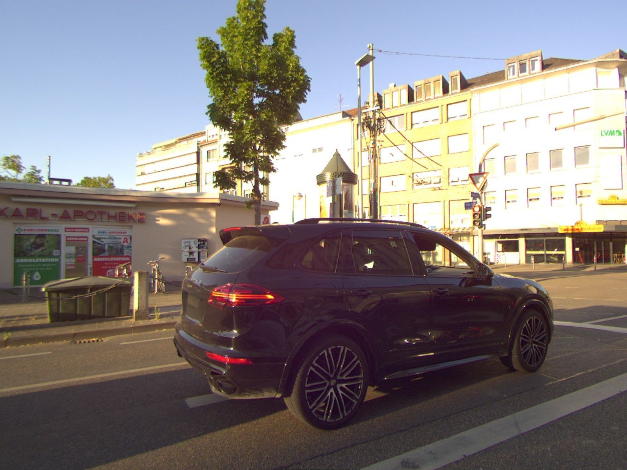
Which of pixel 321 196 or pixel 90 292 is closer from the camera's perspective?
pixel 90 292

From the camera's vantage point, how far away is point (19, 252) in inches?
608

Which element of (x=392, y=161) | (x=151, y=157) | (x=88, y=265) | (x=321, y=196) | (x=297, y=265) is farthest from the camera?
(x=151, y=157)

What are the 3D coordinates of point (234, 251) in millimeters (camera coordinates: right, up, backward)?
(-680, -134, -3340)

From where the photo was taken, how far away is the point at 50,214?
1596 cm

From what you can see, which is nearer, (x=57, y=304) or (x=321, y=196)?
(x=57, y=304)

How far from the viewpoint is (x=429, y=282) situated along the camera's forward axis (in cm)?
377

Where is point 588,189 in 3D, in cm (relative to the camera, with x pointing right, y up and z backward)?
(2303, 364, -3222)

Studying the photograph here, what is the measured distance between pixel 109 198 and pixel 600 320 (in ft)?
57.7

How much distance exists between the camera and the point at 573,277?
17108mm

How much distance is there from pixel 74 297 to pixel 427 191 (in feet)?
119

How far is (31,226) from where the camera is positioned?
15.7 metres

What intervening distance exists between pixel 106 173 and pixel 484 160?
2824 inches

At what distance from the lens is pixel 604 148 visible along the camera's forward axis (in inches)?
1260

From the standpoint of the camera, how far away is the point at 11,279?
15255mm

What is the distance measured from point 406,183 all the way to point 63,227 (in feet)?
107

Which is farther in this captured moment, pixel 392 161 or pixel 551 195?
pixel 392 161

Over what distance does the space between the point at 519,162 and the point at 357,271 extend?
3728 centimetres

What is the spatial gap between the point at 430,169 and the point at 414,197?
3.14 meters

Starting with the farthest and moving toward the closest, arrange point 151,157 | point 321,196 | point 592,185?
point 151,157 → point 592,185 → point 321,196

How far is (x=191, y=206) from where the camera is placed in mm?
18250

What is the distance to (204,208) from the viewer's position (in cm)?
1837

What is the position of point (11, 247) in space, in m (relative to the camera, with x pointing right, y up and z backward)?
(-11.91, -0.48, -15.31)
